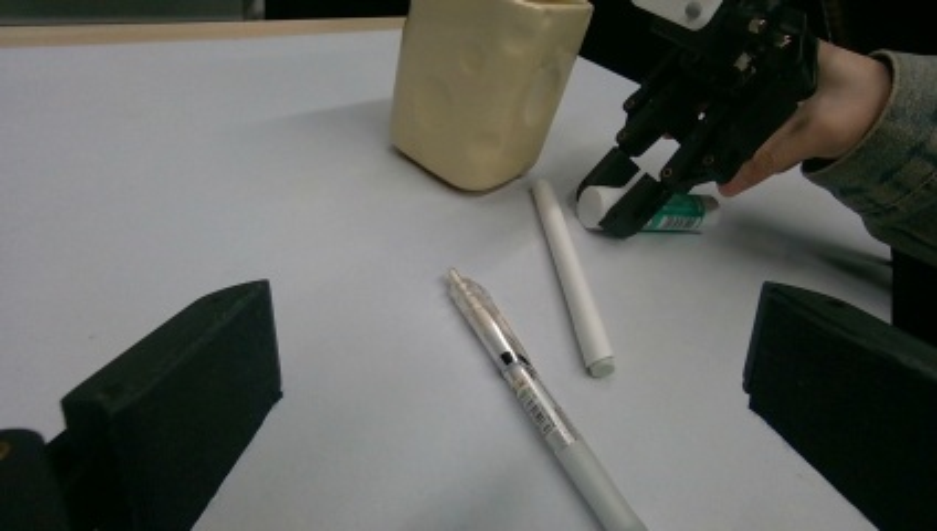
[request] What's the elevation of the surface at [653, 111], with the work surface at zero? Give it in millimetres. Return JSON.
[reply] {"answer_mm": 68}
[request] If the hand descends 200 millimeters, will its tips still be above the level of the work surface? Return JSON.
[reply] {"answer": false}
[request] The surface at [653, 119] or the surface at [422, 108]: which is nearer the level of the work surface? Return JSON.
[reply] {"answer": "surface at [422, 108]"}
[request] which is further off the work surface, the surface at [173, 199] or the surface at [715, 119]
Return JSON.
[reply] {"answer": "surface at [715, 119]"}
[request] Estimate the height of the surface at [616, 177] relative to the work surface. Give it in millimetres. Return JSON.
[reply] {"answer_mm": 27}
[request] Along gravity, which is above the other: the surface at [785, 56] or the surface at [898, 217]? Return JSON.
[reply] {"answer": "surface at [785, 56]"}
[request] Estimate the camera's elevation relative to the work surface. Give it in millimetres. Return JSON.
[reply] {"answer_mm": 155}
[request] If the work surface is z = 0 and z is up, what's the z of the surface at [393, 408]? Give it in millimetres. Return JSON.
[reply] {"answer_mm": 0}
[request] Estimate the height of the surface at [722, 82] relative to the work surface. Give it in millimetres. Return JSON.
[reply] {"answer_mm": 99}
